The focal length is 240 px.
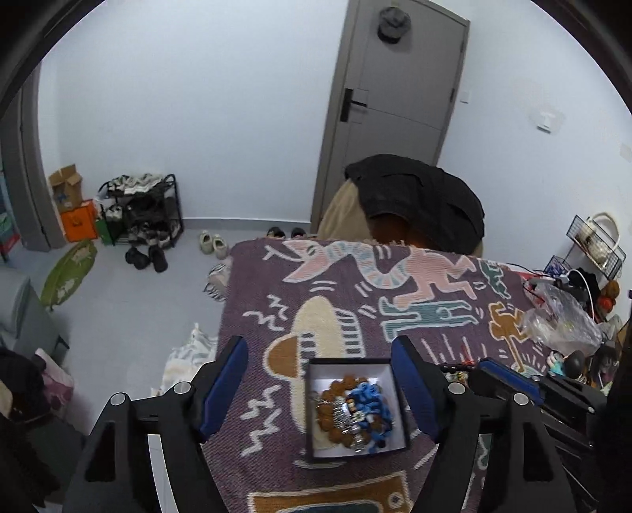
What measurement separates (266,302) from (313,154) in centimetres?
139.3

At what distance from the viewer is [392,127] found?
1382 mm

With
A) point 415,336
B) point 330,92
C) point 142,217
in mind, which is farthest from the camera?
point 142,217

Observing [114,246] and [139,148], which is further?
[114,246]

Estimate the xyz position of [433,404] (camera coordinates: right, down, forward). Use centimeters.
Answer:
(4.0, 4.5, 6.9)

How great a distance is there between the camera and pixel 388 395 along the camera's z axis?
0.849ft

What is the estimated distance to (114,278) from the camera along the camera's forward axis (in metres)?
1.229

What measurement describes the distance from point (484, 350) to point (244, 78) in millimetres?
1682

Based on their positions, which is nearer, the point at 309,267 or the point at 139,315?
the point at 309,267

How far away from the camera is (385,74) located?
3.645 feet

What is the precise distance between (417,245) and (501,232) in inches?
28.53

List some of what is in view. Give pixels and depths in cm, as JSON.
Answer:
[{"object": "jewelry box", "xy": [356, 406], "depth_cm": 24.7}]

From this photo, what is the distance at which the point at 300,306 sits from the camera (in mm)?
387

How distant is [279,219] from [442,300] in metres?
1.535

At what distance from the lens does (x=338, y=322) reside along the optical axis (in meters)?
0.373

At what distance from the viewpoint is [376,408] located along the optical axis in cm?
24.6

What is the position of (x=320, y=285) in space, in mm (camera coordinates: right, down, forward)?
(3, 19, 429)

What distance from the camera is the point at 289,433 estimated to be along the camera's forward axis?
0.237 m
